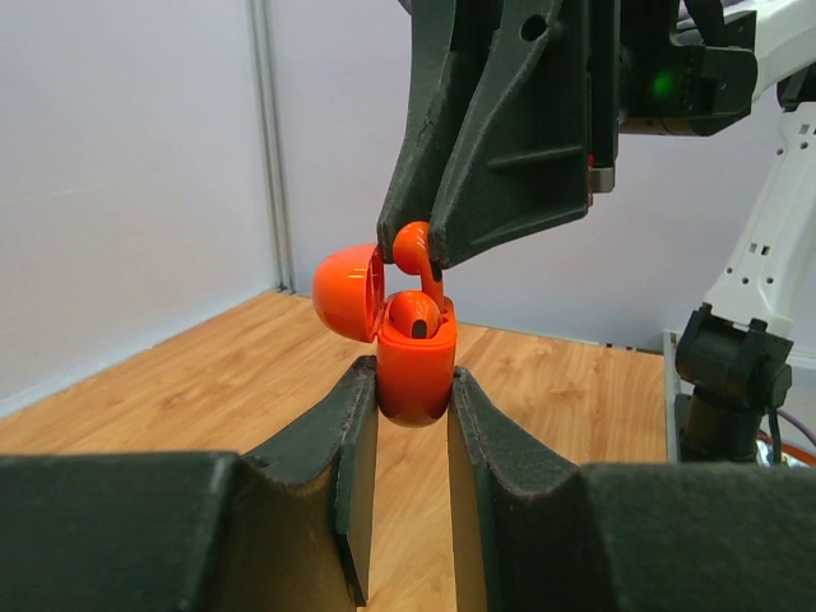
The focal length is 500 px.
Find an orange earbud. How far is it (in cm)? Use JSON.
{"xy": [412, 311], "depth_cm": 12.2}
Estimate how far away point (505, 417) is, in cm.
10.0
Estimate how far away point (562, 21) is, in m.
0.16
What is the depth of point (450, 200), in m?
0.14
